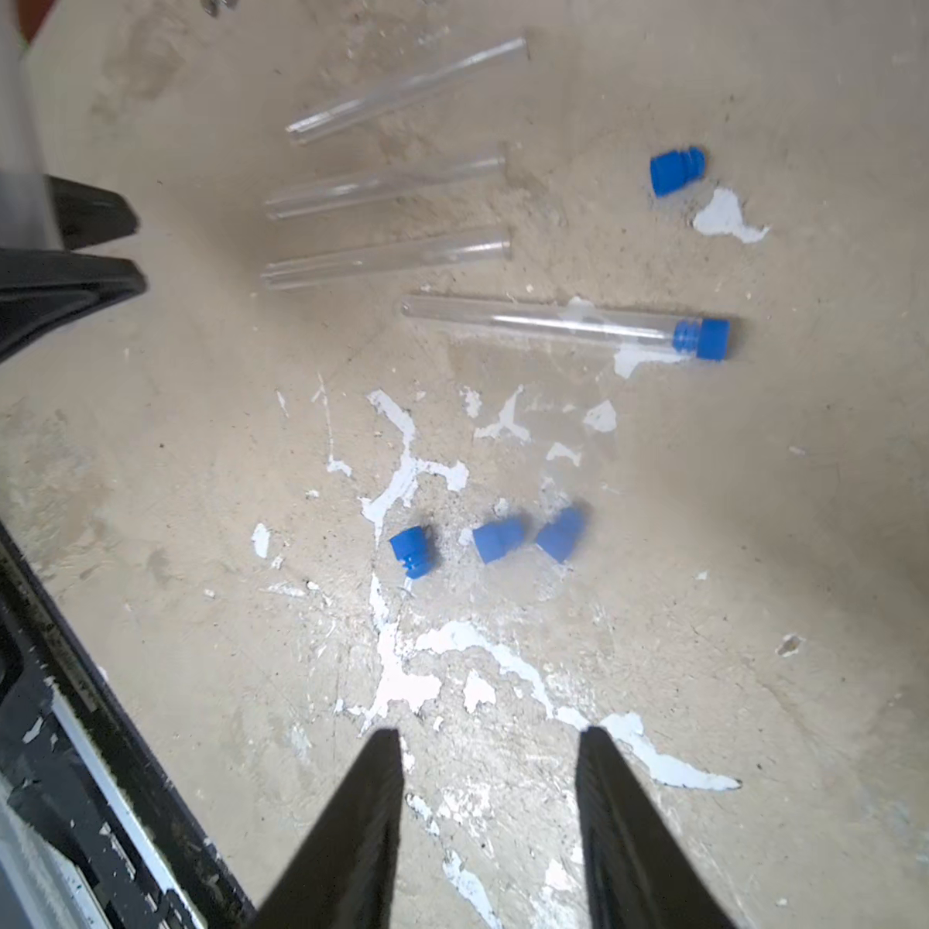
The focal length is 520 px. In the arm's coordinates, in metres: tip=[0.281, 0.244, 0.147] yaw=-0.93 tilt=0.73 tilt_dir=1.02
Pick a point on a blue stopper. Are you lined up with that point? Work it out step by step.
Blue stopper: pixel (707, 341)
Spot straight below the gripper: (589, 659)
Offset right in the image ≈ 0.053 m
Offset up in the image ≈ 0.120 m
Image right, in the arm's axes = (cos(yaw), sin(yaw)) = (cos(-0.93), sin(-0.93)) = (0.598, -0.802)
Image up, in the arm's axes = (-sin(yaw), cos(yaw)) = (0.802, 0.598)
Move = offset right × image right + offset up × image up = 0.053 × (0.598, -0.802) + 0.120 × (0.802, 0.598) = (0.128, 0.029) m
Target = tip + move = (0.281, 0.244) + (0.128, 0.029) = (0.409, 0.273) m
Length of the move = √(0.128² + 0.029²) = 0.131 m
Lined up (within 0.02 m)? 0.131 ≥ 0.02, so no
